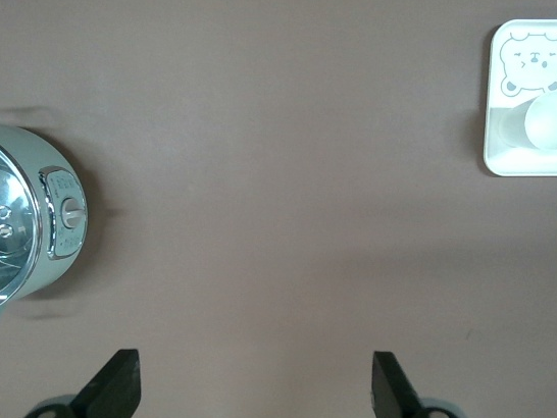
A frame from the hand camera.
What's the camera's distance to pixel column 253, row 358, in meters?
0.63 m
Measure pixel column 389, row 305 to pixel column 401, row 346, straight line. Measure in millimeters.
73 mm
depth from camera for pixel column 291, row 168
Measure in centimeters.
60 cm
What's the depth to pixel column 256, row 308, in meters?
0.62 m
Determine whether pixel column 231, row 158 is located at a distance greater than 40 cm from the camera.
Yep
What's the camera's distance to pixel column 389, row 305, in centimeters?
62 cm
